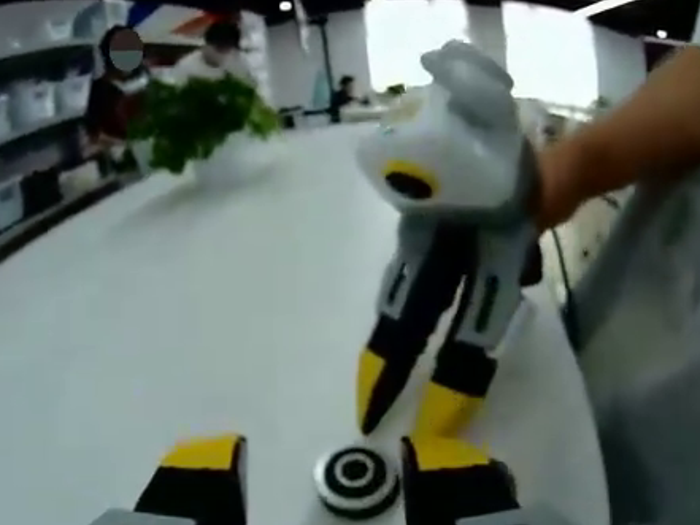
Q: camera to pixel (73, 321) distance pls
A: approx. 30.2 centimeters
Q: Pixel (69, 160) and pixel (300, 279): which one is nearer to the camera?
A: pixel (300, 279)
Q: I'm wondering how far pixel (405, 59) is from pixel (300, 279).
A: approx. 501.5 centimeters
